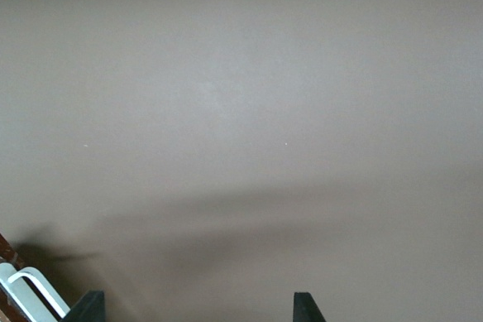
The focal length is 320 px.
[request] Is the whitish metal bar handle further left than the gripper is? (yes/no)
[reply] Yes.
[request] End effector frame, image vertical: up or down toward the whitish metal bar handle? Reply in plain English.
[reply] Move the hand down.
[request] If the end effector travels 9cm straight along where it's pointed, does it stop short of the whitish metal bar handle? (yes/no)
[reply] Yes.
